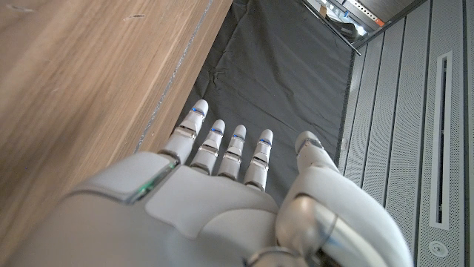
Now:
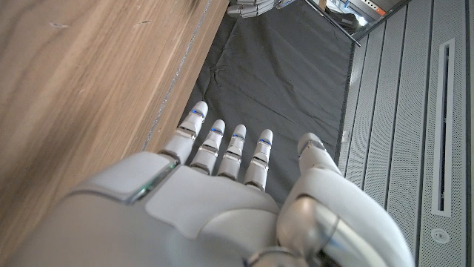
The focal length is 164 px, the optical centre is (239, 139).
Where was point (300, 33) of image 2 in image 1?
[301, 39]
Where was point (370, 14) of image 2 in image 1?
[369, 24]
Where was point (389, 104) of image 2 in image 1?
[388, 114]
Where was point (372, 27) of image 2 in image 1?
[371, 37]
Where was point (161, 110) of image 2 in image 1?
[155, 112]
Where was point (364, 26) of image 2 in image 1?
[363, 36]
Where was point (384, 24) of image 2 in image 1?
[383, 35]
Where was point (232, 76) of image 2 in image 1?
[232, 80]
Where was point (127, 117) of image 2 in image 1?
[115, 120]
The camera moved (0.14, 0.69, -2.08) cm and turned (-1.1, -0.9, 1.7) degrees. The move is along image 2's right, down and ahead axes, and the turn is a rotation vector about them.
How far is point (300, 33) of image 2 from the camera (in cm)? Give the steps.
Same point in image 1: (301, 39)
Lens distortion: small, but non-square pixels can throw off triangulation
Depth by eye ≈ 90.7 cm
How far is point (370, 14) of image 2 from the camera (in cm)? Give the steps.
Same point in image 1: (369, 24)
Lens distortion: small, but non-square pixels can throw off triangulation
Depth by eye ≈ 197.6 cm
